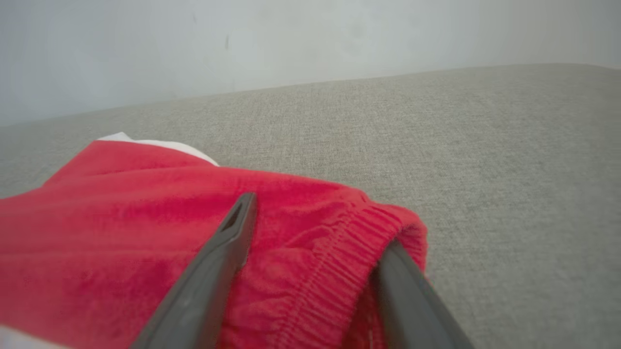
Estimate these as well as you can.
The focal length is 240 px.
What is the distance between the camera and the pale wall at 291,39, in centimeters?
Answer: 32.0 centimeters
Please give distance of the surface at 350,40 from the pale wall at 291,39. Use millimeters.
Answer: 80 millimeters
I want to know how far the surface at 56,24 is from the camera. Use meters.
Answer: 0.299 meters
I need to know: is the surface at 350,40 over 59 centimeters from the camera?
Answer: nope
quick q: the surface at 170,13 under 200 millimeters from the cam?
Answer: nope
